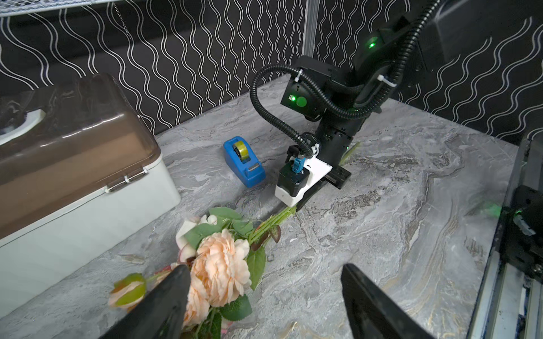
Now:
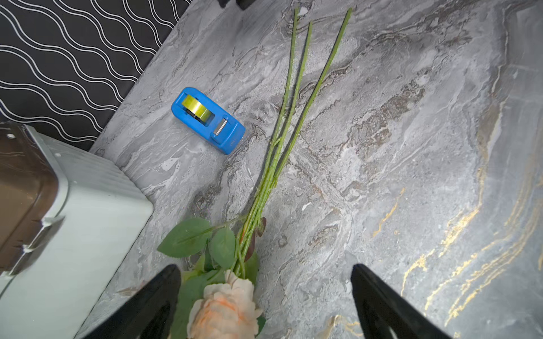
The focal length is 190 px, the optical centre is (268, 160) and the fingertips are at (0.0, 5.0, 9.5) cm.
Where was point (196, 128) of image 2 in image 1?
[235, 162]
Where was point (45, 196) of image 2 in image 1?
[151, 156]
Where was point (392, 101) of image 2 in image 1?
[361, 196]
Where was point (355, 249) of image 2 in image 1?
[319, 278]
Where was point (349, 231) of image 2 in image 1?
[318, 265]
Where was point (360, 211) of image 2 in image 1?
[328, 255]
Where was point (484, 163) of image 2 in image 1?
[406, 251]
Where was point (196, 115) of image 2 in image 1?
[240, 154]
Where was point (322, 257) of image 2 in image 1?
[295, 277]
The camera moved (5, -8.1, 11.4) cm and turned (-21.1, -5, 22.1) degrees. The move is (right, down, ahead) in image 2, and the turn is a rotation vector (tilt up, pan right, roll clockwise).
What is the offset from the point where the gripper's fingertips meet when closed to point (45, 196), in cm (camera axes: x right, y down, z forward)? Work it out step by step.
In image 1: (151, 156)
Lens distortion: small
With the camera's turn undone = (151, 156) rotated by (21.1, 5, -22.1) degrees = (163, 128)
Parallax in x = 163 - 45 = 118 px
Pixels from centre = 163 - 268 = -105 px
Depth = (focal length × move right - pixels from centre × move ahead) / parallax = (190 × 5 - (-105) × 11.4) / 118 = (950 - (-1197)) / 118 = 2147 / 118 = 18.2 cm
Right of the camera ≈ -21.4 cm
Down from the camera ≈ 3.3 cm
Offset = (right, down, depth) - fingertips = (-21.4, 3.3, 18.2) - (0.0, 5.0, 9.5) = (-21.4, -1.7, 8.7) cm
Between the fingers? no
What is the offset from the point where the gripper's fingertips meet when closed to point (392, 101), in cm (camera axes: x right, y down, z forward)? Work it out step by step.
In image 1: (361, 196)
Lens distortion: small, but non-square pixels can throw off triangulation
Depth by eye ≈ 24.7 cm
Right of the camera ≈ 16.1 cm
Down from the camera ≈ -7.2 cm
Offset = (right, down, depth) - fingertips = (16.1, -7.2, 24.7) - (0.0, 5.0, 9.5) = (16.1, -12.2, 15.2) cm
Between the fingers? no
